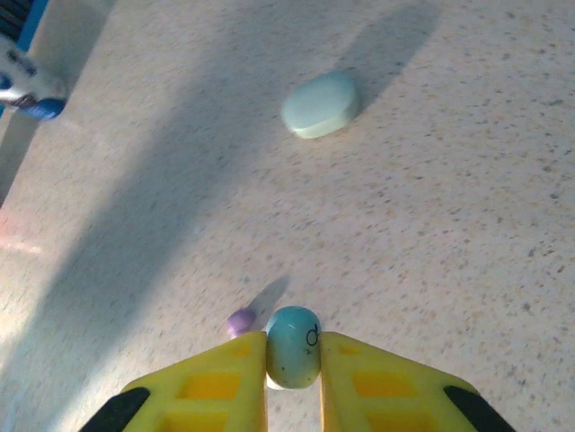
> Tell me if the closed pale green case would slide into a 1.2 in opening without touching the sides.
No.
> Do you think the light blue earbud at (x=293, y=346) or the closed pale green case is closer to the camera?
The light blue earbud.
> What distance separates the purple earbud at (x=240, y=321) from the camera? Round it.
Approximately 10 in.
> Give me the depth of the table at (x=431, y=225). Round it.
Approximately 9 in.
